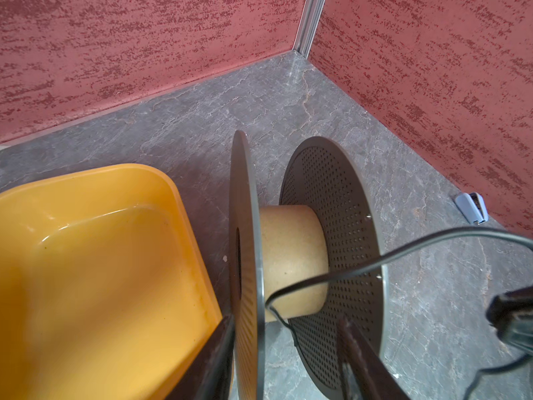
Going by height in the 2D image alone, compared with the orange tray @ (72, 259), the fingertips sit lower.
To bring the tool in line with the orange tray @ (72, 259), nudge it left.
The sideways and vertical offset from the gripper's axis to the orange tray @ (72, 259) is 23 cm to the left and 7 cm down.
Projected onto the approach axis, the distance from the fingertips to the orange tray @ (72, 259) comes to 13 cm.
